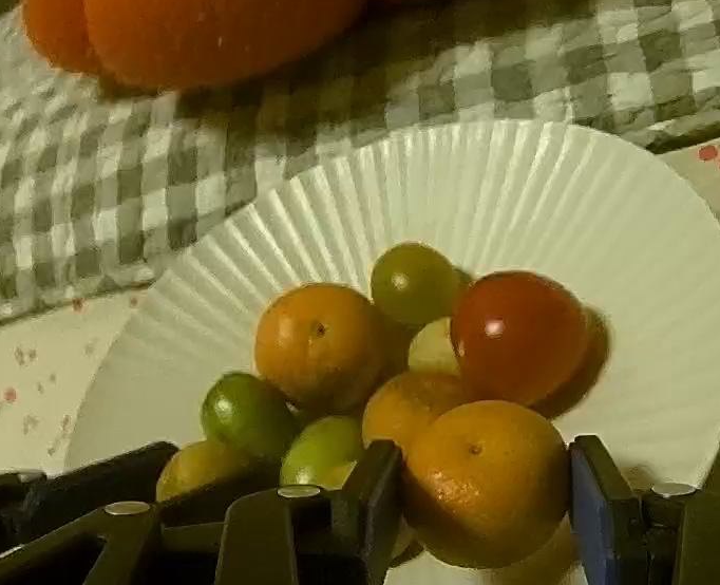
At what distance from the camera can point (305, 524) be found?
4.08 inches

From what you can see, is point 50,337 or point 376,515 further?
point 50,337

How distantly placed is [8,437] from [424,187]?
22.5 centimetres

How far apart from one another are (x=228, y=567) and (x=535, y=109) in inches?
9.60

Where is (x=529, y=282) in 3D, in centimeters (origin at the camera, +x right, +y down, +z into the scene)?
(4.4, -0.3, 20.4)

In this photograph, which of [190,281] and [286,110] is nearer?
[190,281]

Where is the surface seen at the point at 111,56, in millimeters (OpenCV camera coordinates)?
(-114, -104, 332)

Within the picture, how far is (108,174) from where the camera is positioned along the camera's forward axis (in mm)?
377

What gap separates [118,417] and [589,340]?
0.157 metres

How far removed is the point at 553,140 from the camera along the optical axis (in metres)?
0.255

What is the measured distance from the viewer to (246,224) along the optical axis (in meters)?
0.304

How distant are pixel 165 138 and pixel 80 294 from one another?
0.288 ft

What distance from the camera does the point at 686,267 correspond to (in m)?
0.195

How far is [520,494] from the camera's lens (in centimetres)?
12.4

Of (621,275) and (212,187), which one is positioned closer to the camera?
(621,275)

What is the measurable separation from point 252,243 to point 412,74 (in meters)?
0.099

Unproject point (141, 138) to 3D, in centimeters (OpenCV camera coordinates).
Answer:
(-10.9, -7.4, 37.5)

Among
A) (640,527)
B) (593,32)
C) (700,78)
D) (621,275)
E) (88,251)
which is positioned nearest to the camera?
(640,527)

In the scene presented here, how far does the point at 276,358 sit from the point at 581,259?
9.8 centimetres

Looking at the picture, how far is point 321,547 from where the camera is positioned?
0.330ft

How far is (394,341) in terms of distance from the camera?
0.246 metres

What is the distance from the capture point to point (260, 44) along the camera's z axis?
313 mm

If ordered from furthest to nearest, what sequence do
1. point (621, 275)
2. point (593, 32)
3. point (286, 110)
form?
1. point (286, 110)
2. point (593, 32)
3. point (621, 275)
